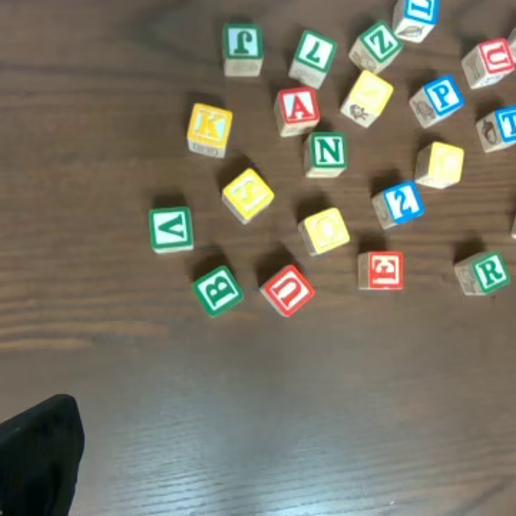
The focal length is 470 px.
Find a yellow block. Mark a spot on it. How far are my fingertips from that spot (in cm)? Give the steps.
Where the fingertips would meet: pixel (297, 423), depth ≈ 9.5 cm
Yellow block: pixel (209, 119), depth ≈ 36.0 cm
Ahead = object depth - fingertip depth = 36.0 - 9.5 = 26.5 cm
Right of the fingertips ≈ -7.0 cm
Down from the fingertips ≈ -14.1 cm
Total distance = sqrt(ahead^2 + right^2 + down^2) = sqrt(26.5^2 + (-7.0)^2 + (-14.1)^2) = 30.8 cm
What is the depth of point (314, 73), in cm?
38.7
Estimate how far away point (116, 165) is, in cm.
37.3
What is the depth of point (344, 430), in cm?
39.2
